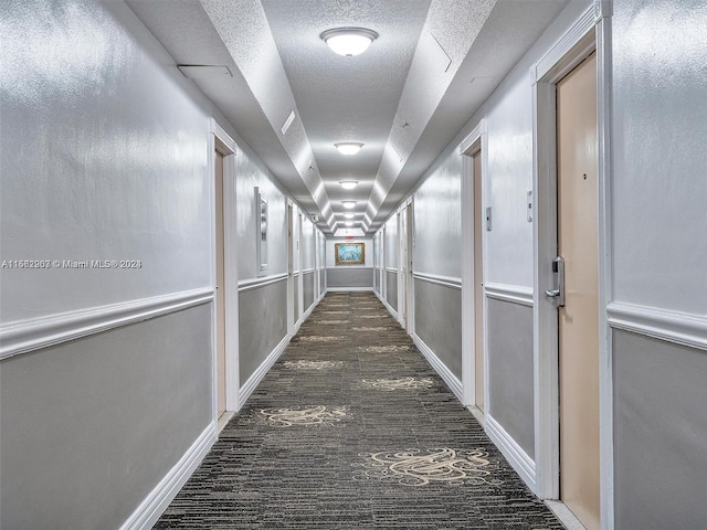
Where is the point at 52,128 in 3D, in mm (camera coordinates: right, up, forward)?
(-972, 440, 1763)

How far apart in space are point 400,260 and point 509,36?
8.16m

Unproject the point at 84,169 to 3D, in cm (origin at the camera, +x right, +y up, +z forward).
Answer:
(-98, 35, 198)

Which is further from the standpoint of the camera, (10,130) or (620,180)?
(620,180)

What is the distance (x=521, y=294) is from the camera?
10.4 feet

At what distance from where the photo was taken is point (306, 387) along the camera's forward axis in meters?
5.52

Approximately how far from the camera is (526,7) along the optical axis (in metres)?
2.50

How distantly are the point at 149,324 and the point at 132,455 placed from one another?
0.60 meters

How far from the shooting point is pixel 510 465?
11.0 feet

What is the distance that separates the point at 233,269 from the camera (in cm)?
459

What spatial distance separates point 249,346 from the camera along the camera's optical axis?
208 inches

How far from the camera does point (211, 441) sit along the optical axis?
147 inches

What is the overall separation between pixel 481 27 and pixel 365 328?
7.94 meters

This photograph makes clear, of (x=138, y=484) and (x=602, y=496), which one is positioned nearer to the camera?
(x=602, y=496)

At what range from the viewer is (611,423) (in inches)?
78.9

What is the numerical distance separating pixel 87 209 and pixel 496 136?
8.78 feet

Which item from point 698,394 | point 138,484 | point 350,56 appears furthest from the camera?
point 350,56

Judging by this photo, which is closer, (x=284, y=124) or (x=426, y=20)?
(x=426, y=20)

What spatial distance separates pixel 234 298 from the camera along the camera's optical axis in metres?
4.61

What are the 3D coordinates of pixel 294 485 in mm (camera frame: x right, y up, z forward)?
(-332, -1240, 3072)

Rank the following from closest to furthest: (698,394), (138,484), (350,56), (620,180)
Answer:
(698,394) → (620,180) → (138,484) → (350,56)

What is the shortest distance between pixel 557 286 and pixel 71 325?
2260 millimetres

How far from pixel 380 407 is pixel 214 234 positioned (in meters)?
2.06
